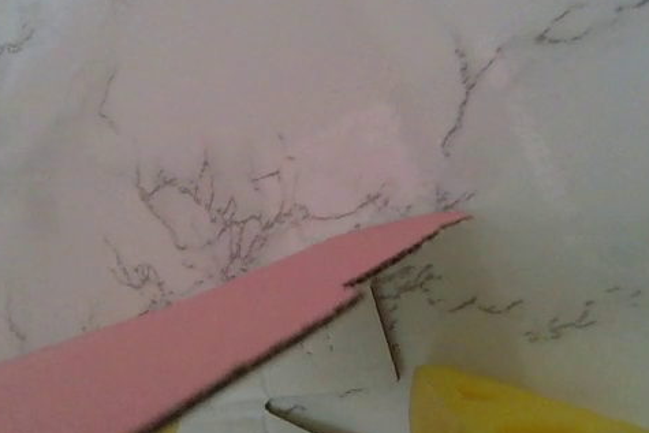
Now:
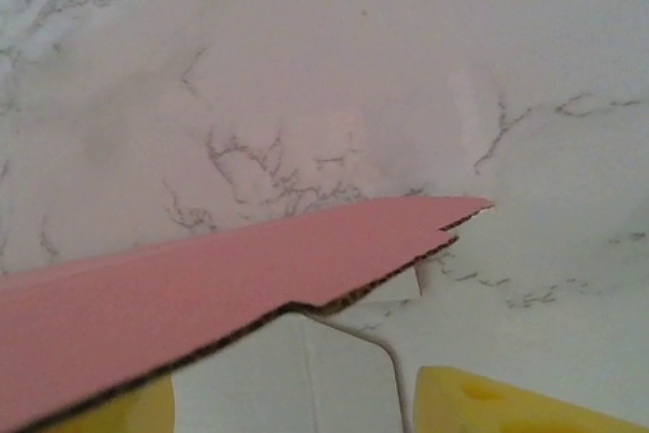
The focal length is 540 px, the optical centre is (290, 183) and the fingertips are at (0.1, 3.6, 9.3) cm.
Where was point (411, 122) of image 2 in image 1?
[351, 104]
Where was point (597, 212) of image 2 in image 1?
[631, 178]
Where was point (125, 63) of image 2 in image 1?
[46, 110]
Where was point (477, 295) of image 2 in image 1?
[483, 330]
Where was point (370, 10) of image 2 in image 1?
out of view
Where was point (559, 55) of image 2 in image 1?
out of view
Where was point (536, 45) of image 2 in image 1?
out of view
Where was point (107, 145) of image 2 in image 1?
[46, 206]
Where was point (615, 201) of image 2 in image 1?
out of view
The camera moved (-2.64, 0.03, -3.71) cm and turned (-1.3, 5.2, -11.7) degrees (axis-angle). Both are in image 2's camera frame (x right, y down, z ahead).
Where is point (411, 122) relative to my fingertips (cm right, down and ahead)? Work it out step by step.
In image 1: (351, 104)
Lens distortion: small
Corrected for the turn = (351, 104) rotated by (1.3, -5.2, 11.7) degrees = (318, 101)
Shift in x = 318 - 411 = -93 px
Pixels from centre = 318 - 290 = 28 px
Depth = (focal length * move right - pixels from centre * move ahead) / shift = (540 * (-2.64) - 28 * (-3.71)) / (-93) = (-1425.6 - (-103.88)) / (-93) = -1321.72 / (-93) = 14.2 cm
Right of the camera = (x - centre x) * depth / focal length = (411 - 290) * 14.2 / 540 = 3.2 cm
Down from the camera = (y - centre y) * depth / focal length = (122 - 183) * 14.2 / 540 = -1.6 cm
From the fingertips = (right, down, depth) - fingertips = (3.2, -1.6, 14.2) - (0.1, 3.6, 9.3) = (3.1, -5.2, 4.9) cm
Between the fingers? no
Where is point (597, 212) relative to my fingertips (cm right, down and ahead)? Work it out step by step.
In image 1: (631, 178)
Lens distortion: small
Corrected for the turn = (631, 178) rotated by (1.3, -5.2, 11.7) degrees = (562, 227)
Shift in x = 562 - 597 = -35 px
Pixels from centre = 562 - 290 = 272 px
Depth = (focal length * move right - pixels from centre * move ahead) / shift = (540 * (-2.64) - 272 * (-3.71)) / (-35) = (-1425.6 - (-1009.12)) / (-35) = -416.48 / (-35) = 11.9 cm
Right of the camera = (x - centre x) * depth / focal length = (597 - 290) * 11.9 / 540 = 6.8 cm
Down from the camera = (y - centre y) * depth / focal length = (212 - 183) * 11.9 / 540 = 0.6 cm
From the fingertips = (right, down, depth) - fingertips = (6.8, 0.6, 11.9) - (0.1, 3.6, 9.3) = (6.7, -3.0, 2.6) cm
Between the fingers? no
